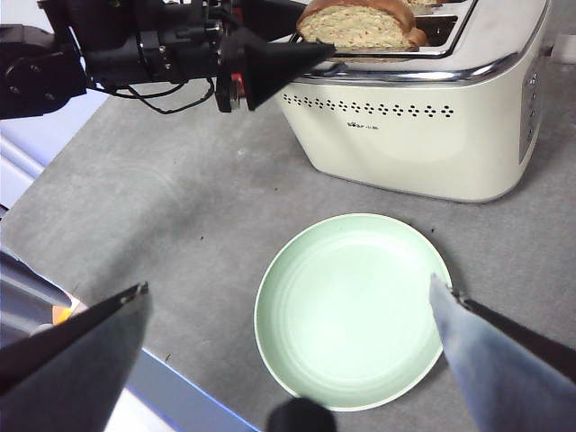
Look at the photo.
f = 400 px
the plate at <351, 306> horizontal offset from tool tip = 5.9 centimetres right
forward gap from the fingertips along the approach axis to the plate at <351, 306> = 24.2 centimetres
